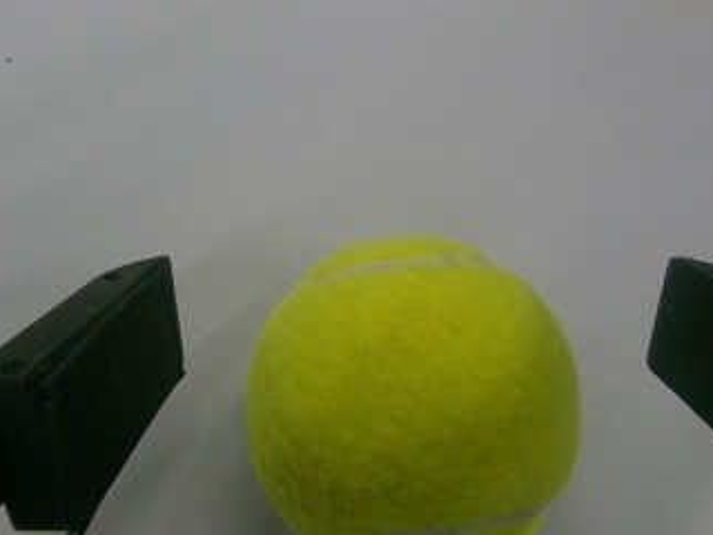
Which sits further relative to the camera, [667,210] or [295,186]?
[667,210]

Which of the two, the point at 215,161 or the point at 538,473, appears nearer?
the point at 538,473

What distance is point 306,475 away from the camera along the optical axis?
74 mm

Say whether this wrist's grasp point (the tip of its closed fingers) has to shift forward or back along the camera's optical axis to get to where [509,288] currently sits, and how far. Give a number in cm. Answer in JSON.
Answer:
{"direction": "back", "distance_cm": 2.9}

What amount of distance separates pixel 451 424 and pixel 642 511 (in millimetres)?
109

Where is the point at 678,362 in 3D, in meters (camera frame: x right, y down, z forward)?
(0.058, 0.017, 0.086)

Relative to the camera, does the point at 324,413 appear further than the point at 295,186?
No

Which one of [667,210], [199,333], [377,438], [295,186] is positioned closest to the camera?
[377,438]

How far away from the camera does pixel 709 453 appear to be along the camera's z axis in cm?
14.9

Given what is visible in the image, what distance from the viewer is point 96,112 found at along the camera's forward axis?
14.3 cm

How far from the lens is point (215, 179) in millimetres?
144

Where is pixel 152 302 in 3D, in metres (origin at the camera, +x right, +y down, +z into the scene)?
(-0.035, 0.006, 0.083)

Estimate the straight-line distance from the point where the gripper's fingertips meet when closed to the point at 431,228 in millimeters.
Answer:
47

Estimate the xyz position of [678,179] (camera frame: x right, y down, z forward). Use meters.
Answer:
(0.125, -0.034, 0.185)

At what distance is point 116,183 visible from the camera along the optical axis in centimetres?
13.7

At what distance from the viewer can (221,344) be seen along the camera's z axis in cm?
12.9

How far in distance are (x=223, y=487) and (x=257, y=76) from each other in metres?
0.124

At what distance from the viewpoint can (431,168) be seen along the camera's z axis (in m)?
0.162

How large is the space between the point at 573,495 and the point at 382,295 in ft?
0.331

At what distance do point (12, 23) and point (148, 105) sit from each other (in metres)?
0.049

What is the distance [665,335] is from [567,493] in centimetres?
6.9

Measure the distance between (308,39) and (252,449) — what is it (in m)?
0.140

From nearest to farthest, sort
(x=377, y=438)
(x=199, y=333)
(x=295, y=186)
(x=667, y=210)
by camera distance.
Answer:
(x=377, y=438), (x=199, y=333), (x=295, y=186), (x=667, y=210)

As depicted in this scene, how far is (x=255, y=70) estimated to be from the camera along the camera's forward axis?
0.160 meters

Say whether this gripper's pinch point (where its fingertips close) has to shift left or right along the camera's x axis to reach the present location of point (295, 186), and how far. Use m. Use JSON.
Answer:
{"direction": "left", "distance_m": 0.031}

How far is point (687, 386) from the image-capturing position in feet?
0.277

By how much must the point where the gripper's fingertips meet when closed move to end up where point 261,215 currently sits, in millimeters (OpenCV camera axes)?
(-40, -22, 31)
